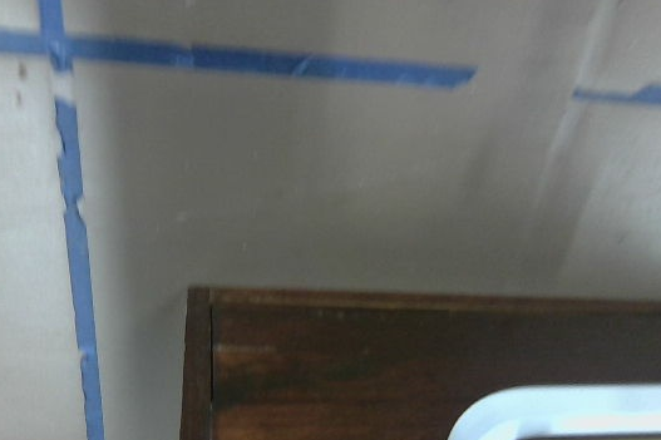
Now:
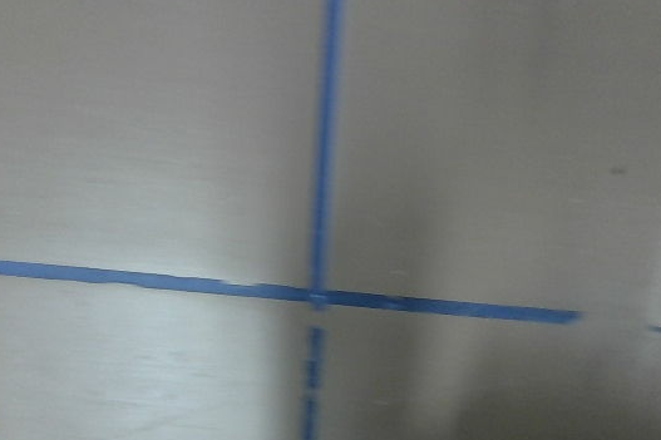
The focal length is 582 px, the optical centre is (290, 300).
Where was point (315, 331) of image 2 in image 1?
[58, 106]
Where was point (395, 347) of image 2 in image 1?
[192, 131]
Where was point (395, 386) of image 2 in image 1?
[199, 191]
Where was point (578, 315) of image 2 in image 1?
[473, 73]
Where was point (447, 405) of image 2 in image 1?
[277, 216]
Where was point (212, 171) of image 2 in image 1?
out of view
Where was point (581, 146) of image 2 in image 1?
out of view
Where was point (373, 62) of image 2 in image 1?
out of view
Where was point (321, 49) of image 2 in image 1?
out of view
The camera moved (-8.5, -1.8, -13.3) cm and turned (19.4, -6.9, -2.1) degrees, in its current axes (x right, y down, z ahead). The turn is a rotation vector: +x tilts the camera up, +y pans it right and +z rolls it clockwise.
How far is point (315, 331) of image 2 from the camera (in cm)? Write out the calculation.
In image 1: (58, 106)
Lens distortion: small
With the camera's turn undone = (58, 106) rotated by (-19.4, 6.9, 2.1) degrees = (149, 307)
Parallax in x = 149 − 315 = -166 px
Pixels from centre = 149 − 290 = -141 px
Depth = (focal length × move right − pixels from centre × move ahead) / parallax = (582 × (-8.5) − (-141) × (-13.3)) / (-166) = (-4947 − 1875.3) / (-166) = -6822.3 / (-166) = 41.1 cm
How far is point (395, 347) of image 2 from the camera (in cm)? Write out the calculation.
In image 1: (192, 131)
Lens distortion: small
With the camera's turn undone = (192, 131) rotated by (-19.4, 6.9, 2.1) degrees = (268, 332)
Parallax in x = 268 − 395 = -127 px
Pixels from centre = 268 − 290 = -22 px
Depth = (focal length × move right − pixels from centre × move ahead) / parallax = (582 × (-8.5) − (-22) × (-13.3)) / (-127) = (-4947 − 292.6) / (-127) = -5239.6 / (-127) = 41.3 cm
